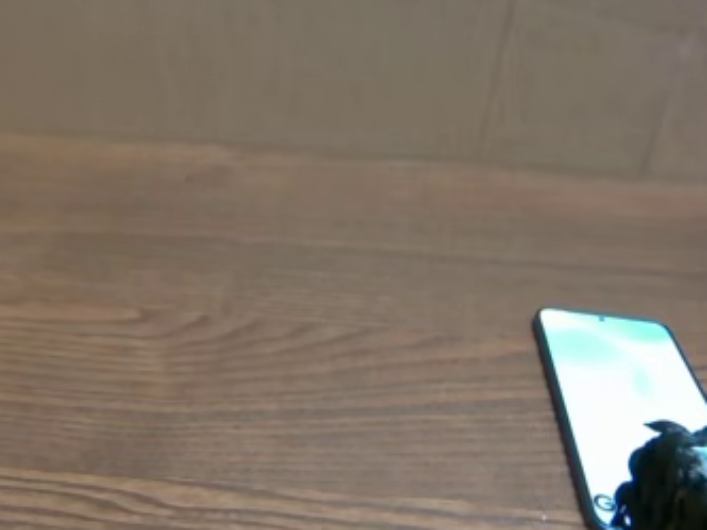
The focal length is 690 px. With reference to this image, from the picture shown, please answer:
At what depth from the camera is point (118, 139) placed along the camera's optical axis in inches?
23.61

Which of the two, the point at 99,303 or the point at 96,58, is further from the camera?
the point at 96,58

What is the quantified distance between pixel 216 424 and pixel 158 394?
3.5 cm

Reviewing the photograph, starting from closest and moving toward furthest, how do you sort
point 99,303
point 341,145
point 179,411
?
point 179,411
point 99,303
point 341,145

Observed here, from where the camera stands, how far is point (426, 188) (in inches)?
22.84

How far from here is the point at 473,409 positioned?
36.5 cm

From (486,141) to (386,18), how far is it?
0.143 meters

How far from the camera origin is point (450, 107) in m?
0.612

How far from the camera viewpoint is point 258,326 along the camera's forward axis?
39.6 cm

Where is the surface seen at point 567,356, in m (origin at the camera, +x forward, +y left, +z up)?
(0.398, -0.114, -0.049)

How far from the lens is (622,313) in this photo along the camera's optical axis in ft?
1.495

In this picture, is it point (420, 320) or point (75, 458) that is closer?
point (75, 458)

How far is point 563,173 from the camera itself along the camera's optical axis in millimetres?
636

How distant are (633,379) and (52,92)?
1.641 feet

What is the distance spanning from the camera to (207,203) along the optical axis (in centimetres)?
51.6

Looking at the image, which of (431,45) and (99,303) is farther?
(431,45)

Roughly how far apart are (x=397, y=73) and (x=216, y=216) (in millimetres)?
208

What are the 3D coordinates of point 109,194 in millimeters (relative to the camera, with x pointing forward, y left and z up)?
(511, 188, 54)

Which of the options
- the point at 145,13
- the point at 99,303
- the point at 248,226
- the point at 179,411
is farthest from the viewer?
the point at 145,13

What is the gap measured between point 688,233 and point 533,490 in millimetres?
320

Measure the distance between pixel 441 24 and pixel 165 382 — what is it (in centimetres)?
38.2

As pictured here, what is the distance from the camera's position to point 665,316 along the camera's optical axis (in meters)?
0.460

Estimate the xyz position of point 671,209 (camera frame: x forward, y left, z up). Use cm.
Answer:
(59.8, -25.4, 4.6)
